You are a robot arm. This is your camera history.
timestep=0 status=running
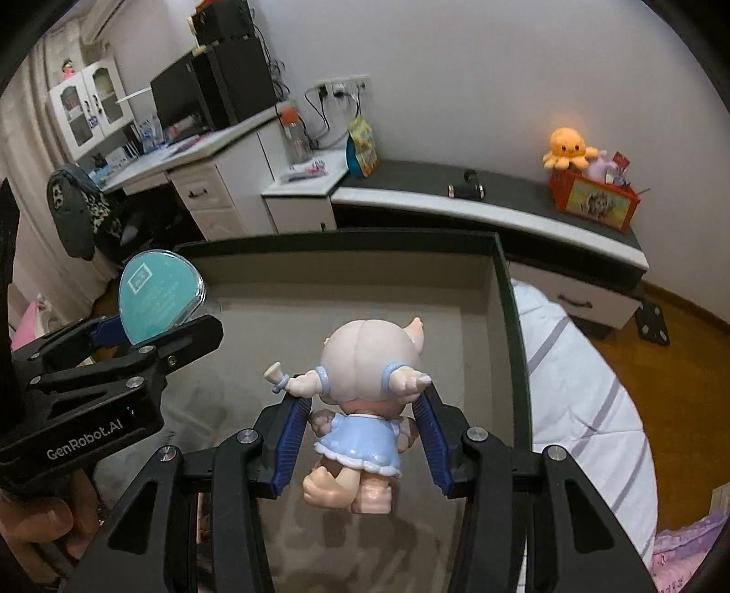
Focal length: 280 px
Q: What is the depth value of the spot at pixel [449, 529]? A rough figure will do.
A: The spot at pixel [449, 529] sits about 0.12 m away.
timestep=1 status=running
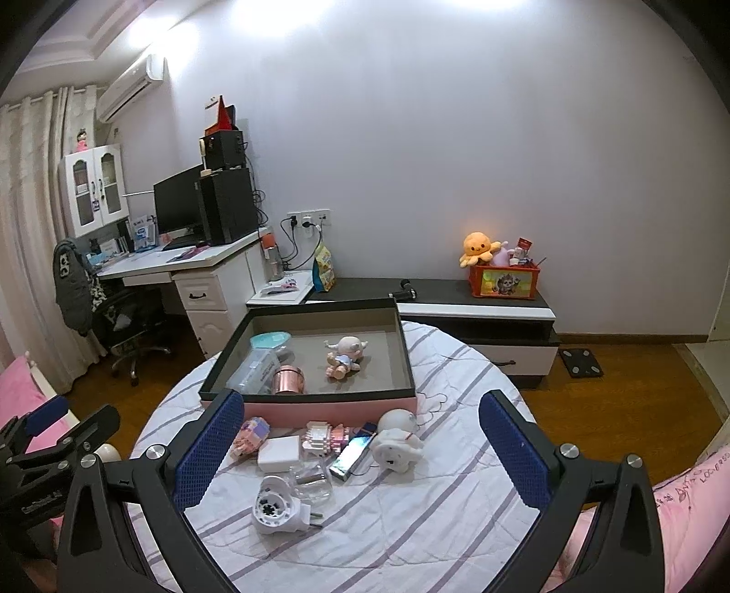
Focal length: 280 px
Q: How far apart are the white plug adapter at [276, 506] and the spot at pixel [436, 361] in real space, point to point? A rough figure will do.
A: ~0.31 m
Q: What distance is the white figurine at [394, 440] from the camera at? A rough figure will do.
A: 0.26 m, roughly.
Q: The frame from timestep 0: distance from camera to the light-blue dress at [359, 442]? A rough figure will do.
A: The light-blue dress at [359, 442] sits about 0.09 m away.
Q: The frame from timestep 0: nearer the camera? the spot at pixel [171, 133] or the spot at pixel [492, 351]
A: The spot at pixel [492, 351], it seems.
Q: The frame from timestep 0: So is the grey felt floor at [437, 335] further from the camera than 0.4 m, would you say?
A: no
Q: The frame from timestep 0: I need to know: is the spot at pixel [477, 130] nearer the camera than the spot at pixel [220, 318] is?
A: no
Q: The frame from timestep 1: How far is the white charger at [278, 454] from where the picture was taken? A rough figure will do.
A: About 0.28 m.
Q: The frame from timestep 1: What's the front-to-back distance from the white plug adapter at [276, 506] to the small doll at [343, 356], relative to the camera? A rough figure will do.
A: My estimate is 0.19 m.
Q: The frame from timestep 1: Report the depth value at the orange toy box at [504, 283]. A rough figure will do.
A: The depth is 1.18 m.
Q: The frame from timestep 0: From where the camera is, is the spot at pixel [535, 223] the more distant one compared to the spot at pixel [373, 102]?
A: no
